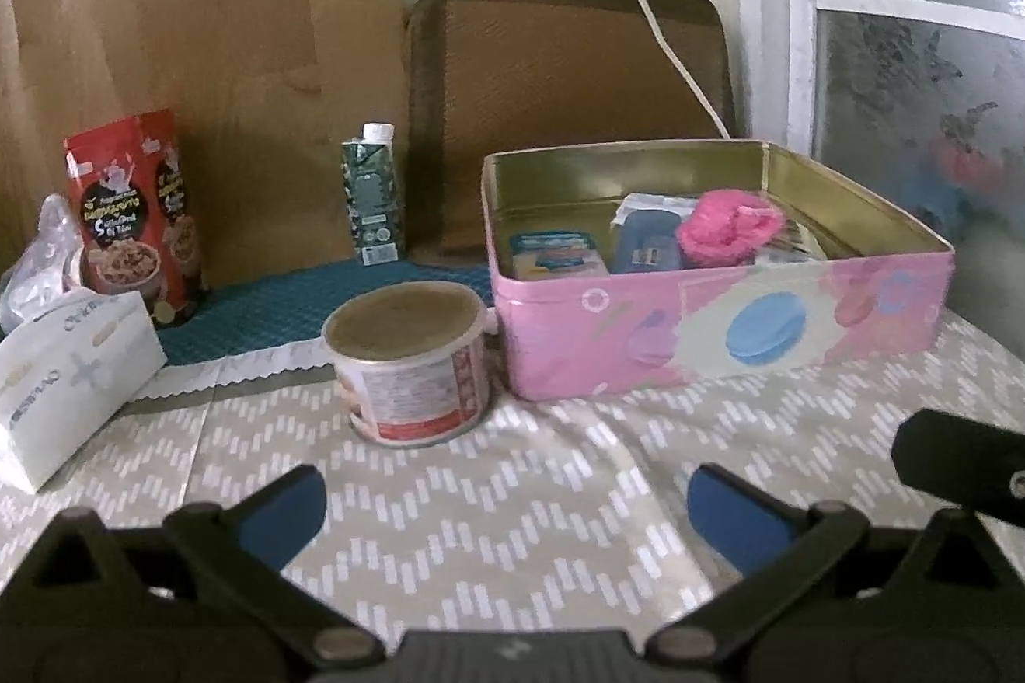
For the round tub seen at 412,373 versus the red snack pouch seen at 132,225, the deeper object is the red snack pouch.
Measured across, the round tub seen at 412,373 comes to 7.2 cm.
The photo places the white tissue pack seen at 54,381 at a depth of 25.7 cm.
The nearer to the camera, of the small dark green carton seen at 373,198 and the pink tin box seen at 726,338, is the pink tin box.
